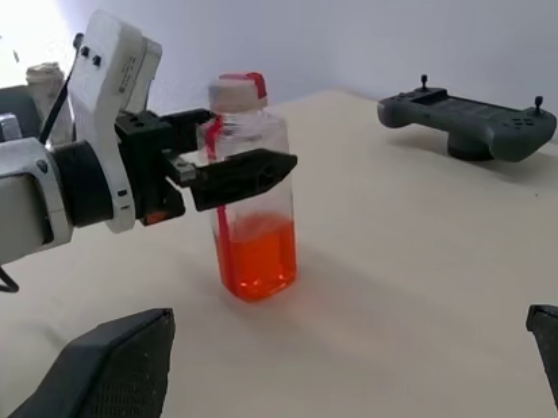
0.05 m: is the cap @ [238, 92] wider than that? no
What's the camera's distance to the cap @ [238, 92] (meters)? 0.306 m
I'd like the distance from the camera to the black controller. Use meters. 0.527 m
